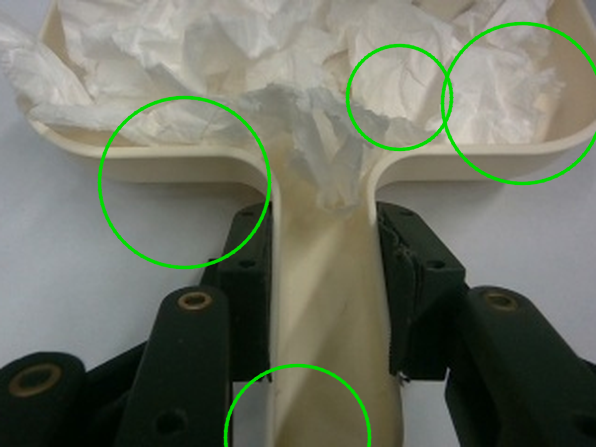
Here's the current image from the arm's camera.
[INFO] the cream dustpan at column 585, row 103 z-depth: 0.11m
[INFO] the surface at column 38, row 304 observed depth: 0.13m
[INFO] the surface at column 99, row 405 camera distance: 0.06m
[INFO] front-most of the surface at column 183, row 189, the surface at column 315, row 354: The surface at column 315, row 354
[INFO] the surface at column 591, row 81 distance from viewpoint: 0.11m
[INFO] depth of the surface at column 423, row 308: 0.07m
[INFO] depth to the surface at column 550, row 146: 0.10m
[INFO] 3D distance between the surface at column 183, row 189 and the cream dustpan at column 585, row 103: 0.12m
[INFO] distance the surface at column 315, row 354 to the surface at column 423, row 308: 0.03m
